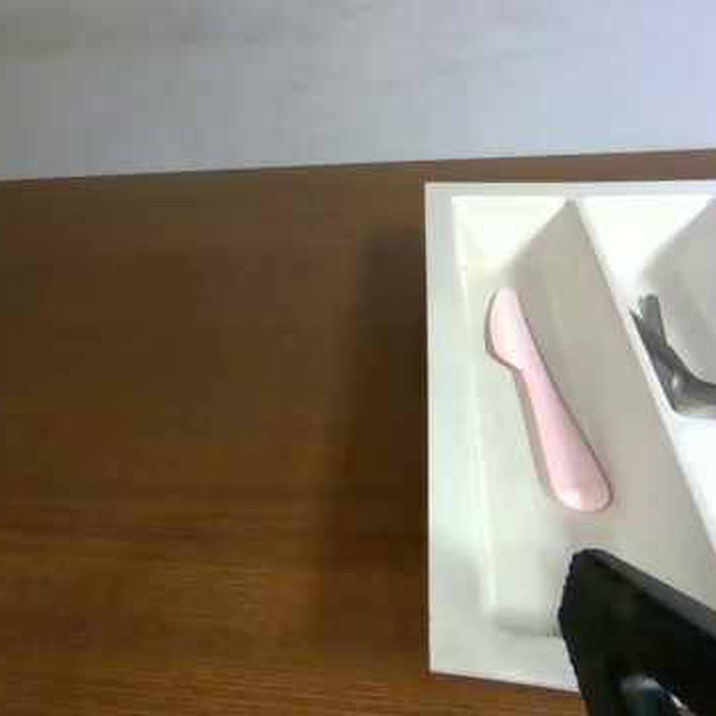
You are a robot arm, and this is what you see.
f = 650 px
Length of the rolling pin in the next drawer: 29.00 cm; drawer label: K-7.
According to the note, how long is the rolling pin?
29.00 cm
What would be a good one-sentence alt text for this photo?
A white divided tray with a pink knife and some grey utensils sits on a brown wooden surface.
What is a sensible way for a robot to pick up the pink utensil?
Grip it gently across its handle and lift straight up, clear of the compartment walls.
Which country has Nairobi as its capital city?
Kenya
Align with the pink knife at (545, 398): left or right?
Right.
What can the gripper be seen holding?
Nothing visible
